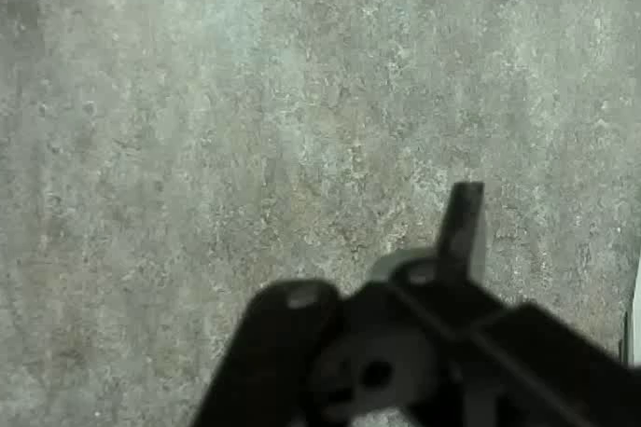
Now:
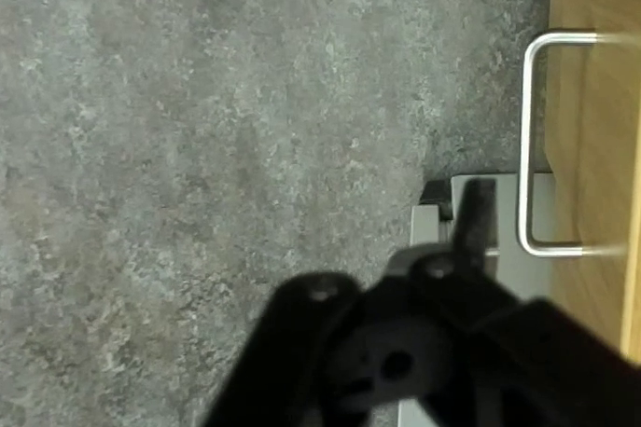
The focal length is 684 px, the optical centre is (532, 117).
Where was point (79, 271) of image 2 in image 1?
[378, 175]
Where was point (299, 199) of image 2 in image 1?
[551, 145]
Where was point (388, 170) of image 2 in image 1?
[629, 132]
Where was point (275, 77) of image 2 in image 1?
[549, 42]
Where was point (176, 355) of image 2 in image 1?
hidden
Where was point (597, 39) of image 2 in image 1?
out of view
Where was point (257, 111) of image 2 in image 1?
[531, 68]
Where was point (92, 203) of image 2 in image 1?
[396, 124]
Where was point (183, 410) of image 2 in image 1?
hidden
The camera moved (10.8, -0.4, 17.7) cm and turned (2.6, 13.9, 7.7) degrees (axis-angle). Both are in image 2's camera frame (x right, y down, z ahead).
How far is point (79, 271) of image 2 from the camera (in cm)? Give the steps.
Same point in image 1: (378, 175)
Lens distortion: small
With the camera's turn undone = (378, 175) rotated by (-2.6, -13.9, -7.7) degrees = (201, 247)
Shift in x = 201 - 79 = 122 px
Pixels from centre = 201 - 532 = -331 px
Depth = (focal length × move right - pixels from centre × move ahead) / shift = (684 × 10.8 - (-331) × 17.7) / 122 = (7387.2 - (-5858.7)) / 122 = 13245.9 / 122 = 108.6 cm
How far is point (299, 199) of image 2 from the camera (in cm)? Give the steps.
Same point in image 1: (551, 145)
Lens distortion: small
With the camera's turn undone = (551, 145) rotated by (-2.6, -13.9, -7.7) degrees = (389, 186)
Shift in x = 389 - 299 = 90 px
Pixels from centre = 389 - 532 = -143 px
Depth = (focal length × move right - pixels from centre × move ahead) / shift = (684 × 10.8 - (-143) × 17.7) / 90 = (7387.2 - (-2531.1)) / 90 = 9918.3 / 90 = 110.2 cm
